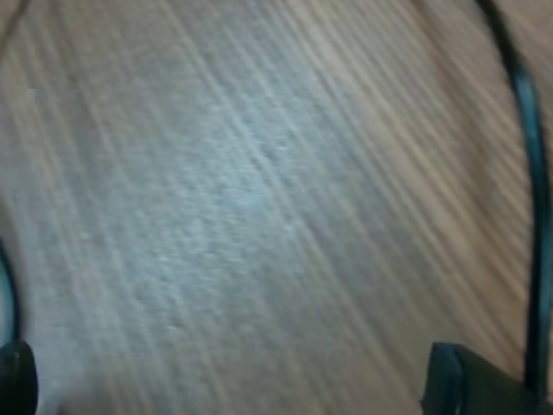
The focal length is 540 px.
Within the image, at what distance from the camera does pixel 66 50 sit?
0.144 m

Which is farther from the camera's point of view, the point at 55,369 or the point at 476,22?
the point at 476,22

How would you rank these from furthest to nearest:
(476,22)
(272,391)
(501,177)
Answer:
1. (476,22)
2. (501,177)
3. (272,391)

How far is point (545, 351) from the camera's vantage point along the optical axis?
10.8 cm

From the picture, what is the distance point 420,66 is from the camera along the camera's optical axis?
140mm

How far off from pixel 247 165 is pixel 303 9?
0.177 feet

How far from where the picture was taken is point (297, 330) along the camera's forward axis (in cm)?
11.0

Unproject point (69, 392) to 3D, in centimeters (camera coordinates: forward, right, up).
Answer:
(10.5, -4.1, -3.6)

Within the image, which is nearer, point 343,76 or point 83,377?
point 83,377

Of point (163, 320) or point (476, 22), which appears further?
point (476, 22)

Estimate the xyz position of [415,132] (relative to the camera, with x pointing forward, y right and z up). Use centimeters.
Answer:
(13.1, 3.4, 1.8)

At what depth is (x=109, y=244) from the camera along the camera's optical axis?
0.389ft

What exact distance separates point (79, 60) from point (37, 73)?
0.040ft

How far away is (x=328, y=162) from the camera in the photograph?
0.419 feet

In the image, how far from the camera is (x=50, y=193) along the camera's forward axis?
124 mm

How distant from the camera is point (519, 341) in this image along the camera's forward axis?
110mm

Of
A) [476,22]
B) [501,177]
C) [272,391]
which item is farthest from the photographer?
[476,22]

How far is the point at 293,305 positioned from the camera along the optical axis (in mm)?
113

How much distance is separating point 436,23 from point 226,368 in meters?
0.106

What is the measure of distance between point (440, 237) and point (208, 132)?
0.059 meters

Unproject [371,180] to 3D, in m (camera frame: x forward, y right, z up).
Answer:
(0.126, 0.022, 0.006)

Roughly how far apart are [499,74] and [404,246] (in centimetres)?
5.6

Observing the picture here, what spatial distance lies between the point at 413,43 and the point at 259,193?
0.201ft
